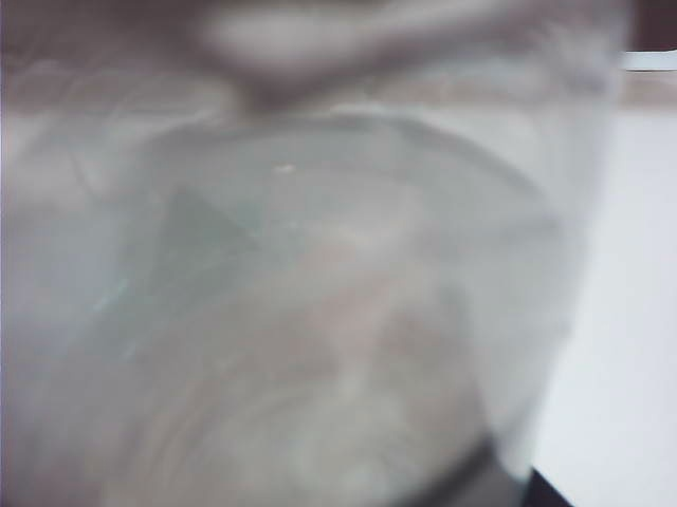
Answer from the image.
Taking pixel (571, 305) as the reference, how far behind it is pixel (657, 194) in depth, in cm? Number only.
Answer:
7.1
How far does pixel (610, 82) lie from the point of view of this shot, in cm? Number only.
Answer:
44.7
From where this photo was taken, how far away is pixel (602, 319), in cm? Number only.
Answer:
21.2
depth of pixel (646, 256) relative to pixel (632, 426), how much more
Give it in cm. Number only.
Answer:
7.5
